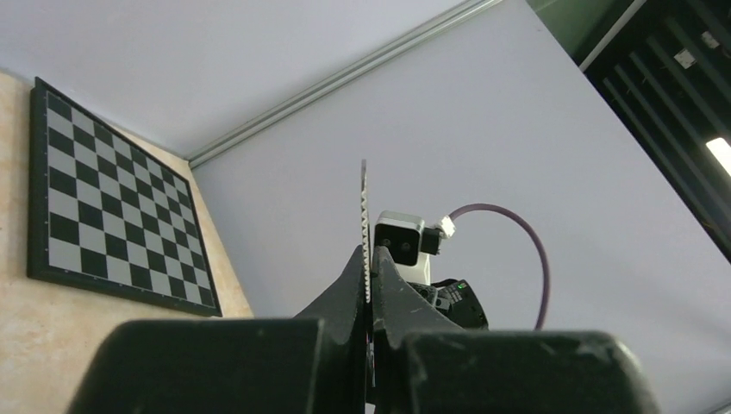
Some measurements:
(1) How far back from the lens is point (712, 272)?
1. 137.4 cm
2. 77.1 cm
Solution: 2
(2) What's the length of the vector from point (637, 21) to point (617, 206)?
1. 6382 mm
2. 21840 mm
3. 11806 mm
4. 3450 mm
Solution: 4
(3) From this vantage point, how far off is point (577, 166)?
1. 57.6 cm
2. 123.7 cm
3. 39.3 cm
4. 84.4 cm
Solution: 4
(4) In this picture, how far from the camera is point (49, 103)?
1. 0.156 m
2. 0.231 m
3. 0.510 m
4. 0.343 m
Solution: 3
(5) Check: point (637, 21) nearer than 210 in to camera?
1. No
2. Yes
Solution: 2
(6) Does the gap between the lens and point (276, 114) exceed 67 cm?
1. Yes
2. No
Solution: 1
